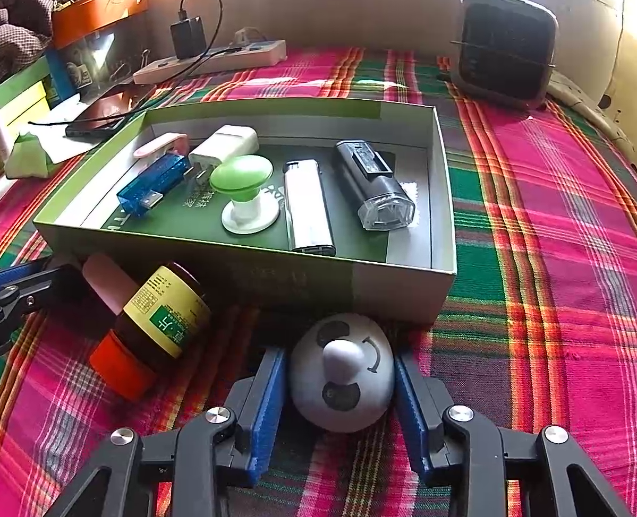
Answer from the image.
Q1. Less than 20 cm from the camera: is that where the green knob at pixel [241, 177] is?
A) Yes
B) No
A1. A

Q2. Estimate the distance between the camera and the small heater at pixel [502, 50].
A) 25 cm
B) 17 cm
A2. A

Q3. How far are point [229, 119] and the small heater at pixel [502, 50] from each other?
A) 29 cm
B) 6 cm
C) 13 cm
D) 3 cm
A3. A

